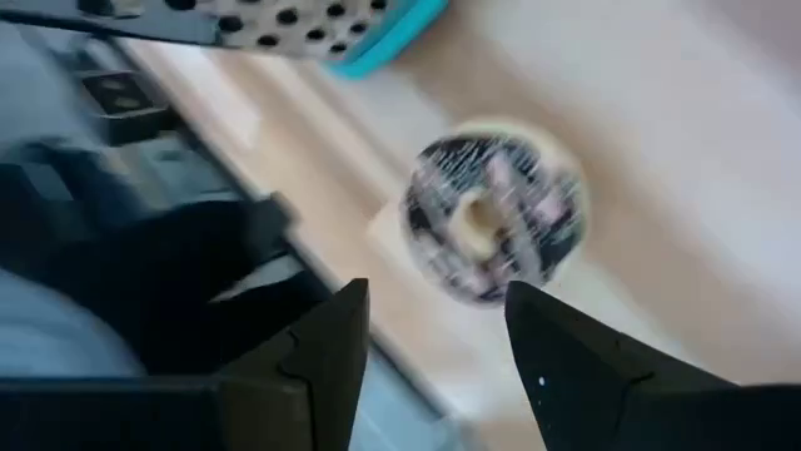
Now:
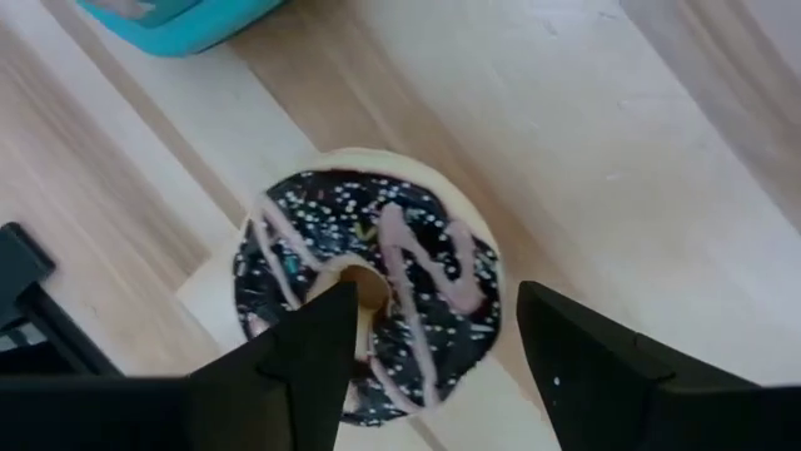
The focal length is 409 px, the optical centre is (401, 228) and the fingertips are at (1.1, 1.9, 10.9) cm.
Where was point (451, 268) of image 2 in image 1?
[541, 191]
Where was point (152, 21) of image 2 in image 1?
[348, 61]
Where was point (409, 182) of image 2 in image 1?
[513, 133]
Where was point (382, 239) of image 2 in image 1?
[494, 177]
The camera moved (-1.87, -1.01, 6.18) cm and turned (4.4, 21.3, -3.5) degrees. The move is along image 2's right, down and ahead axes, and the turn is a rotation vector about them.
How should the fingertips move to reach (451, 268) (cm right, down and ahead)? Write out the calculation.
Match in image 1: (541, 191)
Lens distortion: small
Corrected for the turn = (541, 191) rotated by (-4.4, -21.3, 3.5) degrees = (385, 228)
Disparity in x = 385 − 451 = -66 px
Pixels from centre = 385 − 401 = -16 px
Depth = (focal length × move right − pixels from centre × move ahead) ÷ disparity = (409 × (-1.87) − (-16) × 6.18) ÷ (-66) = (-764.83 − (-98.88)) ÷ (-66) = -665.95 ÷ (-66) = 10.1 cm
Right of the camera = (x − centre x) × depth ÷ focal length = (451 − 401) × 10.1 ÷ 409 = 1.2 cm
Down from the camera = (y − centre y) × depth ÷ focal length = (268 − 228) × 10.1 ÷ 409 = 1.0 cm
From the fingertips = (right, down, depth) − fingertips = (1.2, 1.0, 10.1) − (1.1, 1.9, 10.9) = (0.1, -0.9, -0.8) cm
Is that point where the fingertips would close? maybe
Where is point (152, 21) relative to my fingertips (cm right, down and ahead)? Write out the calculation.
Match in image 1: (348, 61)
Lens distortion: small
Corrected for the turn = (348, 61) rotated by (-4.4, -21.3, 3.5) degrees = (193, 71)
Disparity in y = 71 − 21 = 50 px
Pixels from centre = 71 − 228 = -157 px
Depth = (focal length × move down − pixels from centre × move ahead) ÷ disparity = (409 × (-1.01) − (-157) × 6.18) ÷ 50 = (-413.09 − (-970.26)) ÷ 50 = 557.17 ÷ 50 = 11.1 cm
Right of the camera ≈ -6.9 cm
Down from the camera ≈ -5.7 cm
From the fingertips = (right, down, depth) − fingertips = (-6.9, -5.7, 11.1) − (1.1, 1.9, 10.9) = (-8.0, -7.6, 0.2) cm
Is that point where the fingertips would close? no
